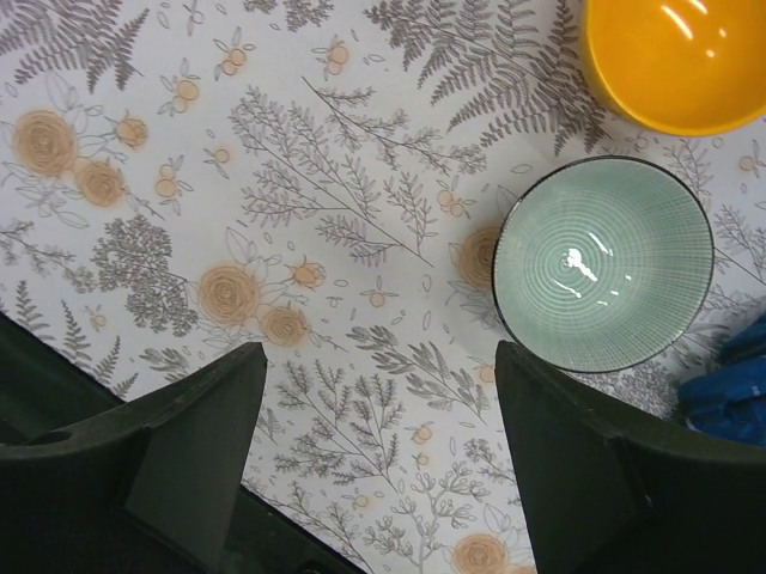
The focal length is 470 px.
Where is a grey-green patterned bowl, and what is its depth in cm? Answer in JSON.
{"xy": [602, 272], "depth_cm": 28.0}
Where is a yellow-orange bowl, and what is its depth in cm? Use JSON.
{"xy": [676, 65], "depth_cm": 25.3}
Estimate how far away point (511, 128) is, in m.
0.281
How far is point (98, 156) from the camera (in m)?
0.291
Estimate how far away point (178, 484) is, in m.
0.088
